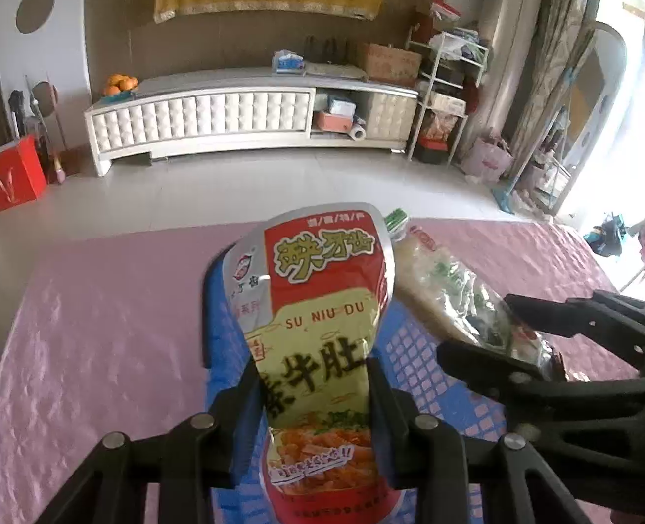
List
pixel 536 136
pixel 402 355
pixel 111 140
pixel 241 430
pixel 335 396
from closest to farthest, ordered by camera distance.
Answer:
pixel 241 430 → pixel 335 396 → pixel 402 355 → pixel 111 140 → pixel 536 136

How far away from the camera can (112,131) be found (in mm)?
1076

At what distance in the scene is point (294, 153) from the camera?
147.8cm

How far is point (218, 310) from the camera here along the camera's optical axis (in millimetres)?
167

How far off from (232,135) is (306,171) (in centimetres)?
40.3

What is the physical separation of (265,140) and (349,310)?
144.6cm

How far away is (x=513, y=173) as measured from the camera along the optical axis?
154.5 cm

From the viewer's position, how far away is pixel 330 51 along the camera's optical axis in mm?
1373

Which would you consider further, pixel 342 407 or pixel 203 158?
pixel 203 158

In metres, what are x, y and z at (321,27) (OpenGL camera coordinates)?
(0.006, 1.255, -1.262)

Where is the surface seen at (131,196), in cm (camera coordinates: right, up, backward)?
(-82.2, 30.1, -111.0)

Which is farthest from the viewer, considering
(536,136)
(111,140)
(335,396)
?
(536,136)

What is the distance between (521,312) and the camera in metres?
0.144

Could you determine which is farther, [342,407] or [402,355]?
[402,355]

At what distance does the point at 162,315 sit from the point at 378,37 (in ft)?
5.847

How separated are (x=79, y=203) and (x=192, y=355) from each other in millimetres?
1317

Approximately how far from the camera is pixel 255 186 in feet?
4.056

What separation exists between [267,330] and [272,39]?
1.677 meters

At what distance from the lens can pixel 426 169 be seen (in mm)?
1594

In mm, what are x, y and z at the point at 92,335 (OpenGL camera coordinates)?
(-246, -74, -249)

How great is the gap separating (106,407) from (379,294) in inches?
10.50

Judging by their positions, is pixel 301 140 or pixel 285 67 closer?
pixel 285 67

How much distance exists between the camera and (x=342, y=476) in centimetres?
8.8
